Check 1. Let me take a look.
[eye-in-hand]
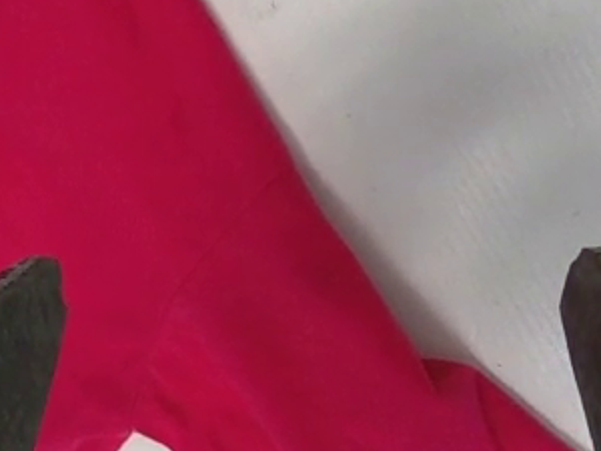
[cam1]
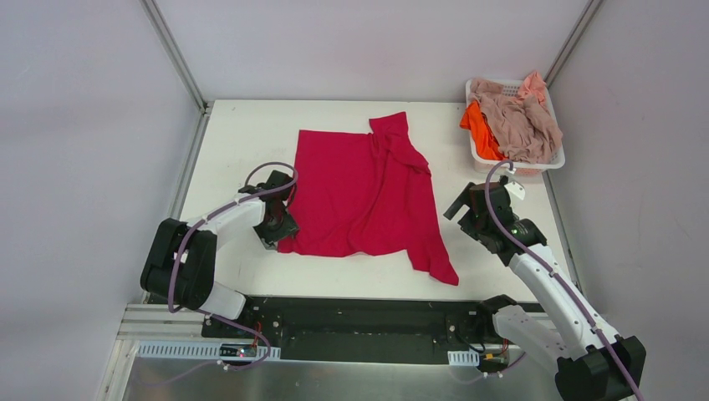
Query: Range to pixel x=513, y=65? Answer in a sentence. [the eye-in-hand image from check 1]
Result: The camera is 9.6 inches from pixel x=513, y=65.
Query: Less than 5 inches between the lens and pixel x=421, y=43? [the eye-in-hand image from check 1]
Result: No
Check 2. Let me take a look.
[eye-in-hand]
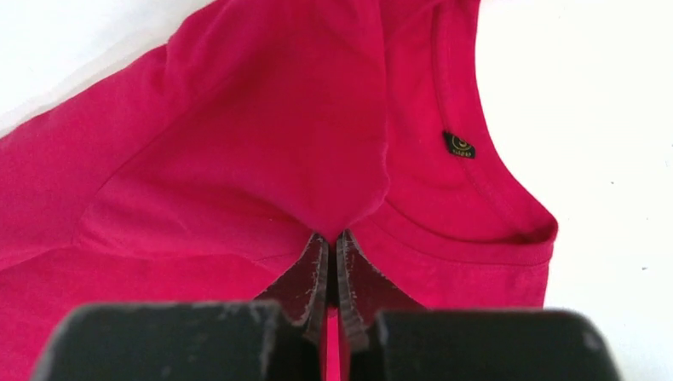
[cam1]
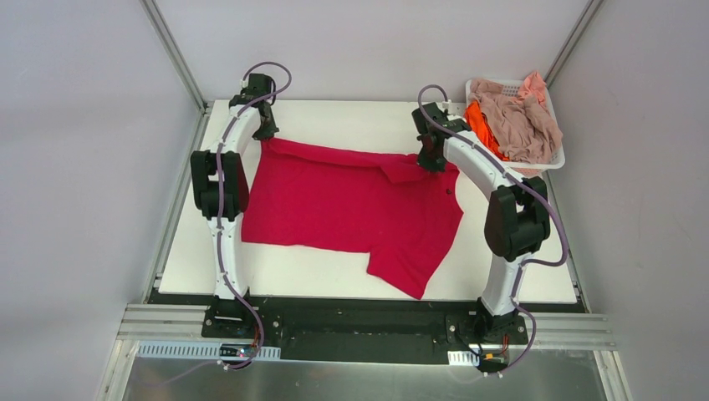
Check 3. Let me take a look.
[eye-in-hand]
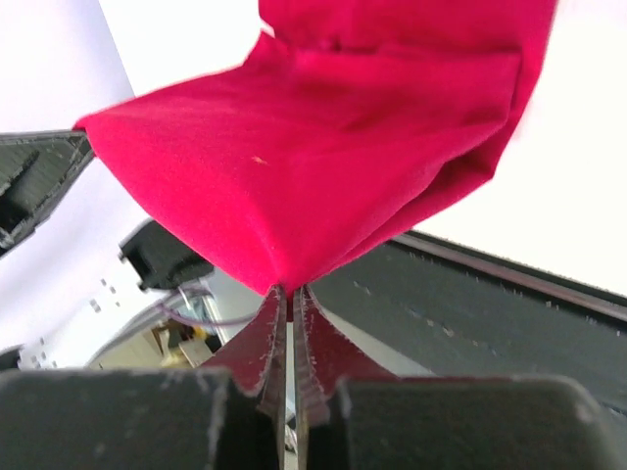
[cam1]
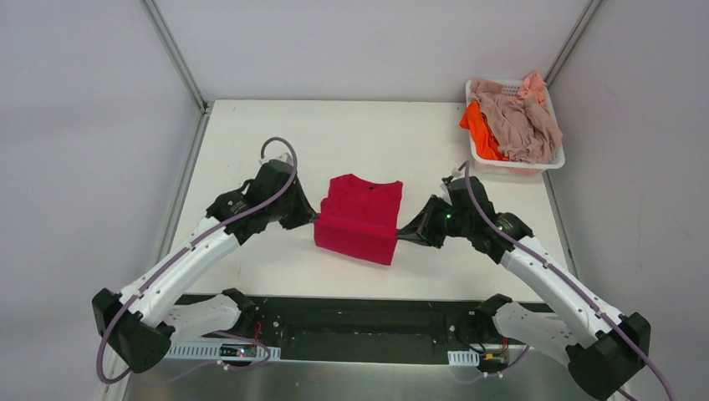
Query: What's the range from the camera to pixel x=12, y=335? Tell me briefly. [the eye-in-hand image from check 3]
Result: Depth: 28.0 inches.
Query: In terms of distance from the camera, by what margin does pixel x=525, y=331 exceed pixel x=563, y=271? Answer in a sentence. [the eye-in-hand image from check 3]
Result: My estimate is 1.8 inches.
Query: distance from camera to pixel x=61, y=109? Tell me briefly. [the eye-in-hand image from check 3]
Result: Approximately 24.8 inches.
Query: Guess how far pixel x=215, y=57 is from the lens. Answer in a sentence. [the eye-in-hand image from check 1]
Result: It's roughly 10.7 inches from the lens.
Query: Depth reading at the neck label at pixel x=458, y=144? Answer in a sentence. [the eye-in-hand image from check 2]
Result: Its depth is about 8.7 inches.
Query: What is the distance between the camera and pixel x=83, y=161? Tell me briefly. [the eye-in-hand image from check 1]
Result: 11.8 inches or so.
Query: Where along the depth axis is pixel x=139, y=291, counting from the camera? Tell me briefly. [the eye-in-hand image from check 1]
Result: Approximately 12.0 inches.
